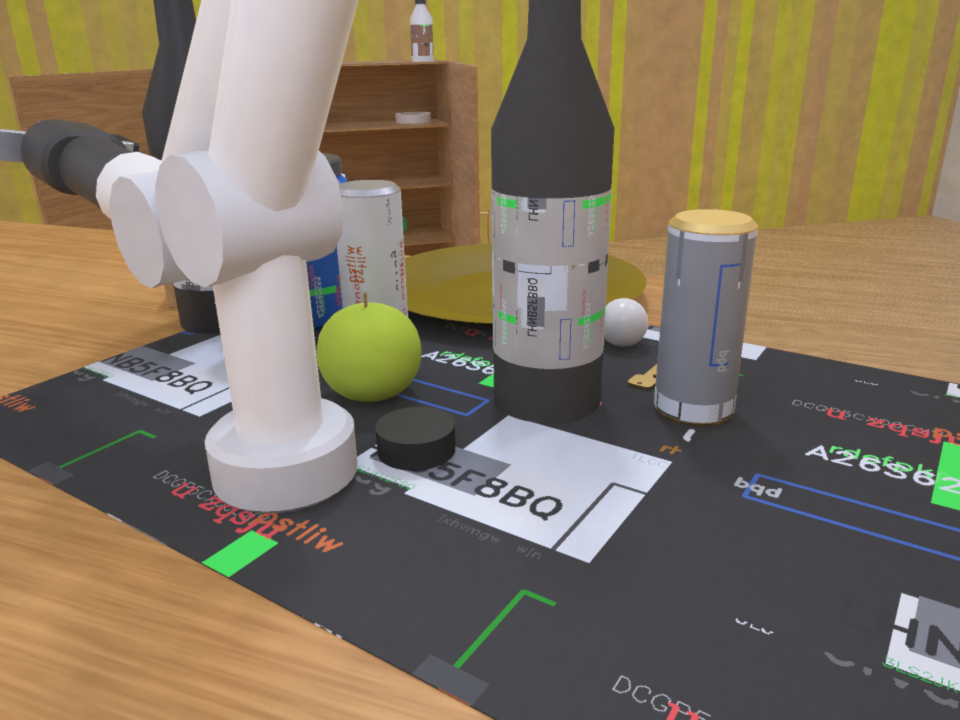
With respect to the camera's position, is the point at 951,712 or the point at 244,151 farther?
the point at 244,151

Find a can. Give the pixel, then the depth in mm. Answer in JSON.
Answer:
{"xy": [372, 244], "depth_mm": 584}

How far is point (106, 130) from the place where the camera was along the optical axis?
1838mm

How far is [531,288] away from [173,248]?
0.208 meters

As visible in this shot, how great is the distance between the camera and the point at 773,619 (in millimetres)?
336

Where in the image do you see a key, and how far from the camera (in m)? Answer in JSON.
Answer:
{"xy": [644, 380], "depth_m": 0.561}

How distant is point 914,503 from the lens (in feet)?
1.364

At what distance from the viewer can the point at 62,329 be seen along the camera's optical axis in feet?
2.280

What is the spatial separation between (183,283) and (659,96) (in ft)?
10.291

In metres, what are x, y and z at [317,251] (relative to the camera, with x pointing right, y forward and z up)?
(-0.085, 0.400, 0.057)

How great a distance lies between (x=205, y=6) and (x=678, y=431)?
1.178 feet

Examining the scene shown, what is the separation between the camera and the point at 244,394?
40.7cm

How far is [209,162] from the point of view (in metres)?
0.354

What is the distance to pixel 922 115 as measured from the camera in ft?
12.338

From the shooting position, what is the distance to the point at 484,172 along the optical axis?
3.333 meters

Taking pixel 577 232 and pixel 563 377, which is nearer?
pixel 577 232

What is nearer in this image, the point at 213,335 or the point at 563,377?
the point at 563,377

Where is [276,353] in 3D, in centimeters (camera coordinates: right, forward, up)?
(-10.6, 39.7, 0.3)

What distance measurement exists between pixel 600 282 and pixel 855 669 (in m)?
0.260
